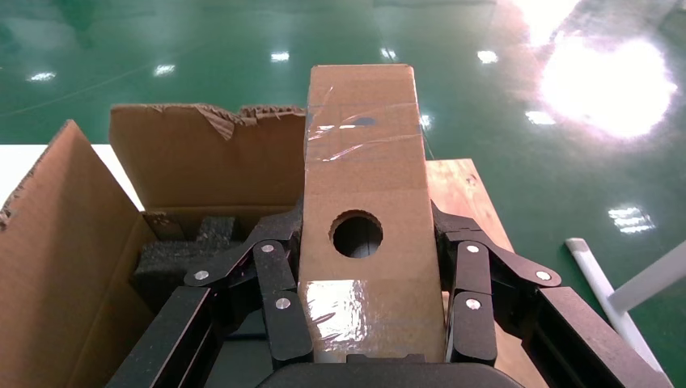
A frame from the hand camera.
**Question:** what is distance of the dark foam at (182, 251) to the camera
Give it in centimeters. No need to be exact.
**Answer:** 40 cm

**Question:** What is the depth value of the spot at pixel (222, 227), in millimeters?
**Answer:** 428 mm

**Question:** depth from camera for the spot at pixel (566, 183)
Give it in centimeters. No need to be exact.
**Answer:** 154 cm

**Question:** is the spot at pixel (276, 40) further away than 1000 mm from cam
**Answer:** yes

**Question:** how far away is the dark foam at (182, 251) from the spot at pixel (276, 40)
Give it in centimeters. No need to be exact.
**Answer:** 193 cm

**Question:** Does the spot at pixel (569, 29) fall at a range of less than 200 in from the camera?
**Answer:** yes

